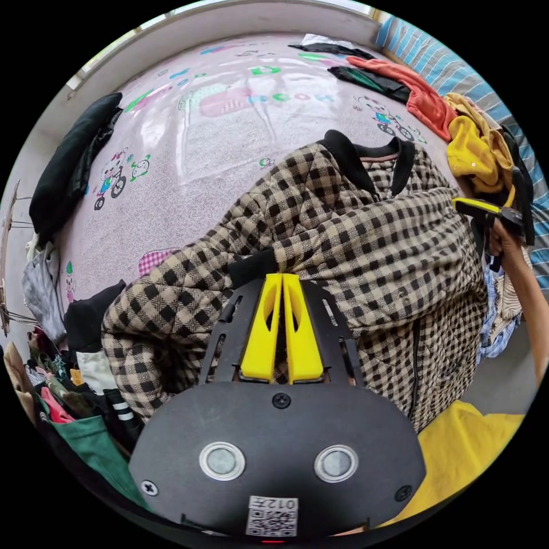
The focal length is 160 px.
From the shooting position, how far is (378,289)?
14.9cm

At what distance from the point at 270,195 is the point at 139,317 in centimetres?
16.5

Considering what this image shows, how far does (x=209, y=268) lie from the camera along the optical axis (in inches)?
5.39

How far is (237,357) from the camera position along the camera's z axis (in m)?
0.066

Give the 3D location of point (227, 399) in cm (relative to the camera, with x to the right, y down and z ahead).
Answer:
(-1.8, 4.2, 4.6)

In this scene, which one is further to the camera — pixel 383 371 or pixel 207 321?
pixel 383 371

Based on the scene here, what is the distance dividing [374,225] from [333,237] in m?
0.054

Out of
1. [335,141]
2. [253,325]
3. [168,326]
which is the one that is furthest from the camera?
[335,141]

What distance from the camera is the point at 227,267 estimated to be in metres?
0.147

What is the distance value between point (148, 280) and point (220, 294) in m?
0.064

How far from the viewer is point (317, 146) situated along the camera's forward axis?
143mm

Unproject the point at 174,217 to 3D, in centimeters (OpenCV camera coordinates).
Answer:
(-14.3, -8.6, 18.8)

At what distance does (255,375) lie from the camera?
6.1cm

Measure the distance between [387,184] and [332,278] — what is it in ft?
0.605

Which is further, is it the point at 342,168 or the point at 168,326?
the point at 342,168

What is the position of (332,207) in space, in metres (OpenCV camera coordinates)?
(0.064, -0.083, 0.169)

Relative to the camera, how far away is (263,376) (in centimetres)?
6.1

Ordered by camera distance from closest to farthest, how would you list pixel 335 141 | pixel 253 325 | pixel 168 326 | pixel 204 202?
pixel 253 325, pixel 168 326, pixel 335 141, pixel 204 202

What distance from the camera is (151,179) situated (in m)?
0.190

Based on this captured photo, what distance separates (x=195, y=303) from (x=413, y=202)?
274mm

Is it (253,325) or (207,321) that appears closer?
(253,325)

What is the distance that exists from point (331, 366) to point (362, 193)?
0.198 meters

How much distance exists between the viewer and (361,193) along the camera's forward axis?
0.549ft
